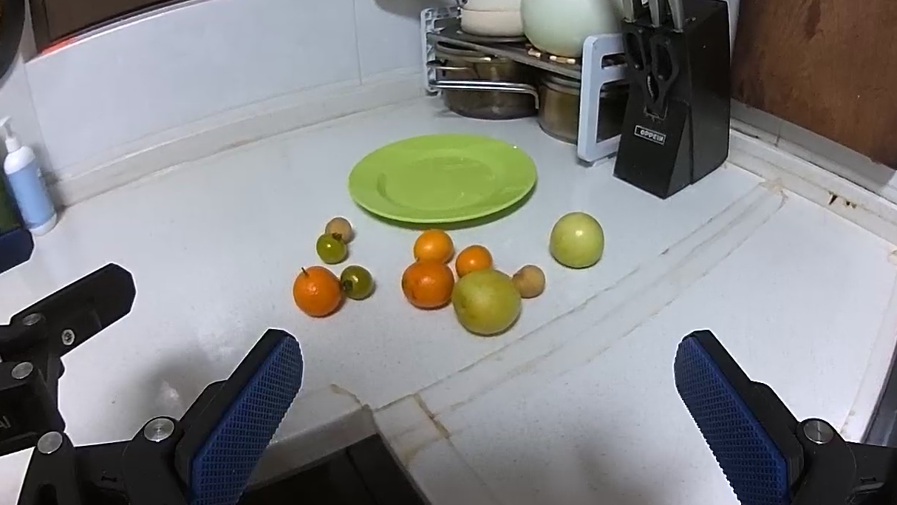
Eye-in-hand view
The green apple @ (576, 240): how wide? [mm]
About 49 millimetres.
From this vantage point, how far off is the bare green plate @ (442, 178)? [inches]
About 21.8 inches.
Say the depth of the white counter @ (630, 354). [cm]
About 31.4 centimetres.
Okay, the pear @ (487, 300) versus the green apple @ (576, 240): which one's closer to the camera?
The pear.
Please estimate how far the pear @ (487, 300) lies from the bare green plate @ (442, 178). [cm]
About 25.9 centimetres.
